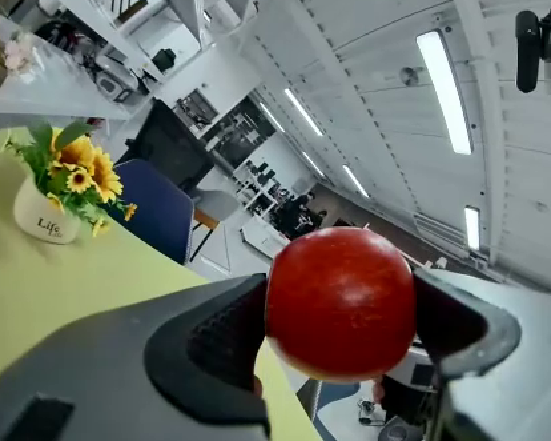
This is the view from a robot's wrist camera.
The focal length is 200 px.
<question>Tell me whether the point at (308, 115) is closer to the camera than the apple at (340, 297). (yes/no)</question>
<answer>no</answer>
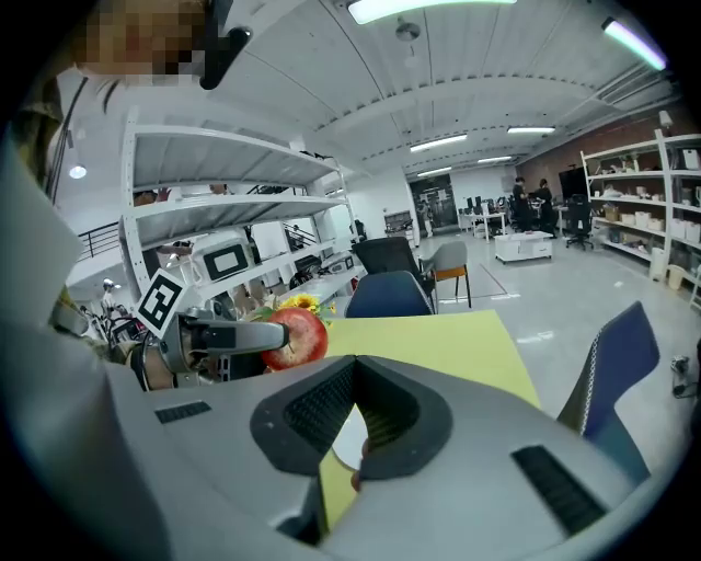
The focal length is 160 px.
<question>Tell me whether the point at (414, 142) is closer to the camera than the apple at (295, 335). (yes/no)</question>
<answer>no</answer>
